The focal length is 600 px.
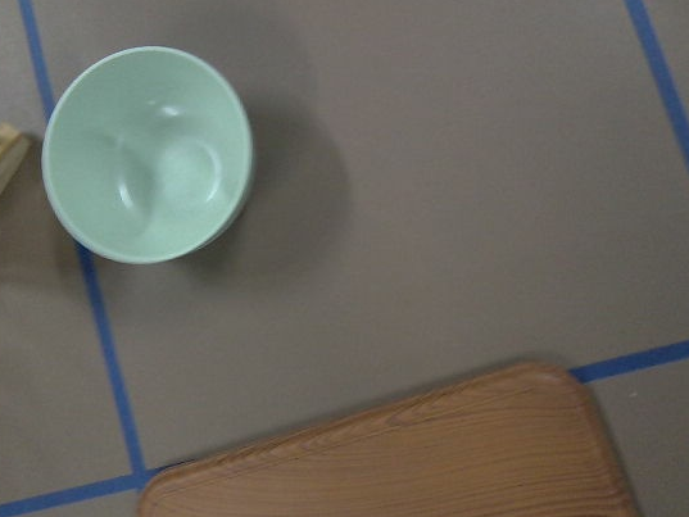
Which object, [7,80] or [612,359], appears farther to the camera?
[7,80]

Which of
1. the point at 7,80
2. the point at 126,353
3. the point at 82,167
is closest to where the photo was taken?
the point at 82,167

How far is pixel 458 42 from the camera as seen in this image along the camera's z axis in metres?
0.393

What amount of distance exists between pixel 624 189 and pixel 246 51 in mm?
264

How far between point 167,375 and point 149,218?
109mm

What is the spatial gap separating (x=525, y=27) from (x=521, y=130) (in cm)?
6.7

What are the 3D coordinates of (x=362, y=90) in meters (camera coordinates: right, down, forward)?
(0.012, -0.112, 0.401)

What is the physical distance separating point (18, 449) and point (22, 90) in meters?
0.265

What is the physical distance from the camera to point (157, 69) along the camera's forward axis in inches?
14.76

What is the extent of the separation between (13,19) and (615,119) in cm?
43.7

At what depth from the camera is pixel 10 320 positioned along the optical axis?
1.411ft

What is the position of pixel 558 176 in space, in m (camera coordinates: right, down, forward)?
(0.133, -0.051, 0.376)

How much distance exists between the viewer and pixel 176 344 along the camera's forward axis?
1.340 feet

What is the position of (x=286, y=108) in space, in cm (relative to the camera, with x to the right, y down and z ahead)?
(-4.0, -10.3, 40.9)

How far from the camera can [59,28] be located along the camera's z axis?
0.443 m

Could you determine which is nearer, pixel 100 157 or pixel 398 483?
pixel 398 483

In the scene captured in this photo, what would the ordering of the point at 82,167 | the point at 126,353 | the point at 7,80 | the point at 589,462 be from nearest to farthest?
1. the point at 589,462
2. the point at 82,167
3. the point at 126,353
4. the point at 7,80

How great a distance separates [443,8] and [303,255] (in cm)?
18.8

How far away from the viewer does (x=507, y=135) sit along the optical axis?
0.383 meters

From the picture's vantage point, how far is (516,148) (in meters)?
0.382

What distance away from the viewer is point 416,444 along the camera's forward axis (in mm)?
367

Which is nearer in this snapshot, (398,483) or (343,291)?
(398,483)

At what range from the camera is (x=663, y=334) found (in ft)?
1.176
